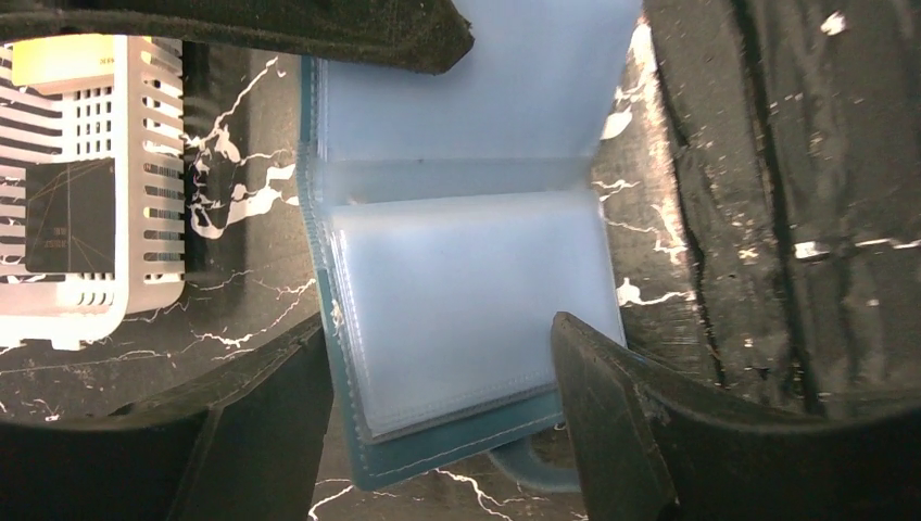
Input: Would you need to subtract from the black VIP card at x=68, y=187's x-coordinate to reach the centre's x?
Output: no
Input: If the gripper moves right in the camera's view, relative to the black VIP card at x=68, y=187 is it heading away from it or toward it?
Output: away from it
